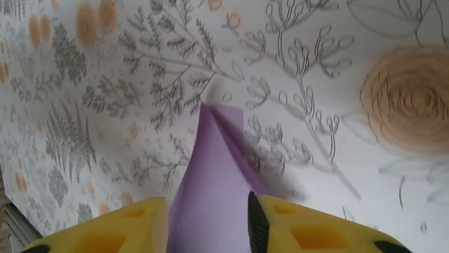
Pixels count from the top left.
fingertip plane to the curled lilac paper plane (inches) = 2.4
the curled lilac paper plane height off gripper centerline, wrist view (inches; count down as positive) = 3.5
